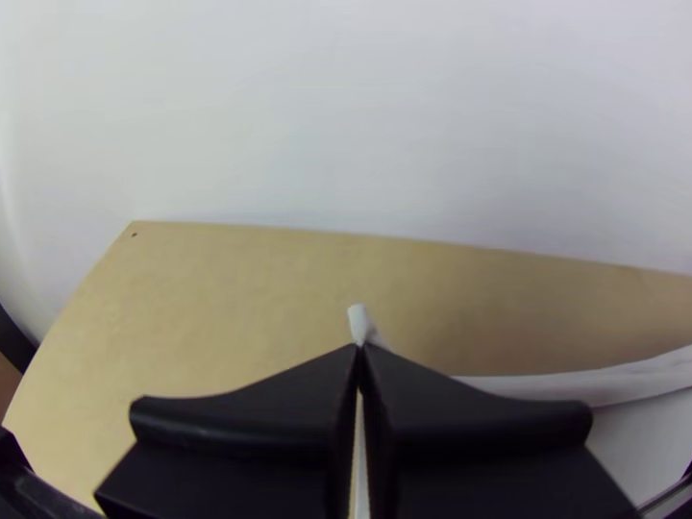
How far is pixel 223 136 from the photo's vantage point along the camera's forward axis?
281 mm

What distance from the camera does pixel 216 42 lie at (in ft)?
0.730

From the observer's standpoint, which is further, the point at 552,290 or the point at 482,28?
the point at 552,290

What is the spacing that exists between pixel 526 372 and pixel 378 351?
0.559 feet

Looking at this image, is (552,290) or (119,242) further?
(119,242)

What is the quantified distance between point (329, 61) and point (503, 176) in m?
0.188

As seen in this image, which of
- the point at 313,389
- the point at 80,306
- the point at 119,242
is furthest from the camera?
the point at 119,242

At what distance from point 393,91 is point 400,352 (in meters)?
0.203

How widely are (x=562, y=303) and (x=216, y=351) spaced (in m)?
0.292

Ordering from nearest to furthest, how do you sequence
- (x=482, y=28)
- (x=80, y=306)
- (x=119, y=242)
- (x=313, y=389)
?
(x=313, y=389), (x=482, y=28), (x=80, y=306), (x=119, y=242)

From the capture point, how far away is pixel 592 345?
0.216 metres

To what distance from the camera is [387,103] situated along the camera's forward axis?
253 millimetres

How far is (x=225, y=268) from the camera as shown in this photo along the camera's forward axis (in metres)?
0.281

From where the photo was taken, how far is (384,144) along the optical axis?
10.92 inches

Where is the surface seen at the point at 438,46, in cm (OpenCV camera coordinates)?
(7.1, -16.9, 21.6)

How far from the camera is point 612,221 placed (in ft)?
0.960

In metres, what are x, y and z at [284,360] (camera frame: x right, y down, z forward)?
(-0.042, 0.068, 0.215)

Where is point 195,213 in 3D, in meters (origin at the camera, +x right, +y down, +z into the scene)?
(-0.166, -0.050, 0.337)

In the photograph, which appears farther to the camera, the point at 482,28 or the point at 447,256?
the point at 447,256

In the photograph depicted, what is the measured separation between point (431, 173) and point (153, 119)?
27.8 centimetres

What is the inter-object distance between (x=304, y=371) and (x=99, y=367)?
0.226 metres

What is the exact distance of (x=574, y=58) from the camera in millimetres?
196

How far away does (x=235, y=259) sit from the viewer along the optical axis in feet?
0.953
